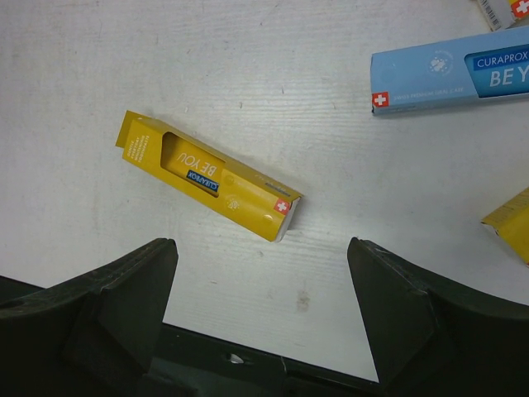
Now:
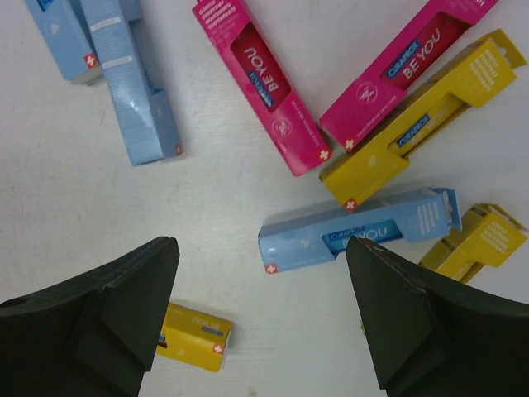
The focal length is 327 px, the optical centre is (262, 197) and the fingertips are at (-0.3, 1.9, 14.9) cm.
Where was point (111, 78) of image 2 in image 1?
out of view
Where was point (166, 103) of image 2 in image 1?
out of view
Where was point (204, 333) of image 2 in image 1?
[268, 188]
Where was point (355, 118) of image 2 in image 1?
out of view
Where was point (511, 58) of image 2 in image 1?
out of view
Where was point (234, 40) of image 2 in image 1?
out of view
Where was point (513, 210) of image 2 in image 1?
out of view
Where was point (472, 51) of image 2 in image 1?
out of view
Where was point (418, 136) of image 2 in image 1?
out of view
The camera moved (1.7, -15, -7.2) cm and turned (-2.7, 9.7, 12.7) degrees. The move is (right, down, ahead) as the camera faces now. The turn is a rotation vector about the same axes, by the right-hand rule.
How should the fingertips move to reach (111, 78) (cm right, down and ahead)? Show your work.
In image 1: out of view, so can't triangulate
Depth by eye ~ 26.6 cm
Right of the camera ~ -12.5 cm
Down from the camera ~ -9.8 cm
From the fingertips = (right, down, depth) - fingertips = (-12.5, -9.8, 26.6) - (-0.3, 1.9, 14.9) = (-12.2, -11.7, 11.7) cm
Between the fingers? no
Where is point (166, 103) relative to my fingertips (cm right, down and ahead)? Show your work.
In image 1: out of view, so can't triangulate
Depth by eye ~ 29.7 cm
Right of the camera = (x - centre x) * depth / focal length = (166 - 262) * 29.7 / 327 = -8.7 cm
Down from the camera = (y - centre y) * depth / focal length = (103 - 197) * 29.7 / 327 = -8.5 cm
From the fingertips = (right, down, depth) - fingertips = (-8.7, -8.5, 29.7) - (-0.3, 1.9, 14.9) = (-8.4, -10.4, 14.8) cm
Between the fingers? no
